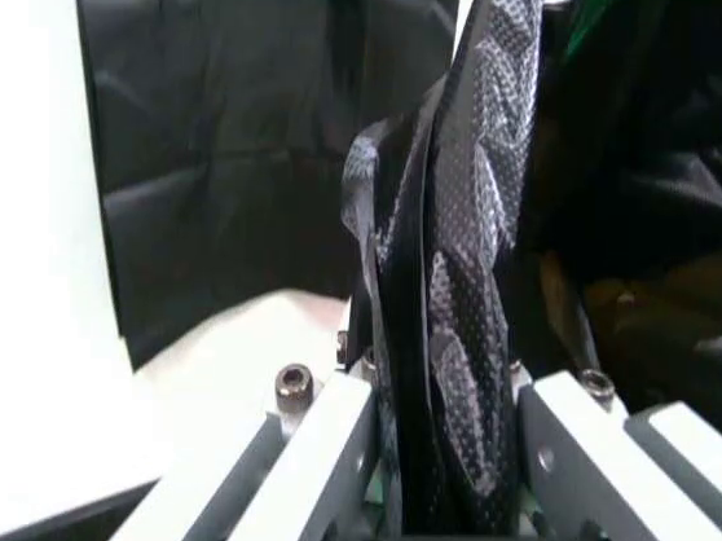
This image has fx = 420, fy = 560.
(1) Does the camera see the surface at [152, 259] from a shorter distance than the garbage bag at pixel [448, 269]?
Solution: No
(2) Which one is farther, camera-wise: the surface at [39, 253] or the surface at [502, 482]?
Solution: The surface at [39, 253]
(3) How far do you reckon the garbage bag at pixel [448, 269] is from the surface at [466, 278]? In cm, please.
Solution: About 0.4 cm
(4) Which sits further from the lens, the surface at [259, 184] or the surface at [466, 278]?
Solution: The surface at [259, 184]
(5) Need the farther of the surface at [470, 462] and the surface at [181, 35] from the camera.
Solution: The surface at [181, 35]
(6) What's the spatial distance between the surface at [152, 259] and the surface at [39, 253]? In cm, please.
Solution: About 9.0 cm
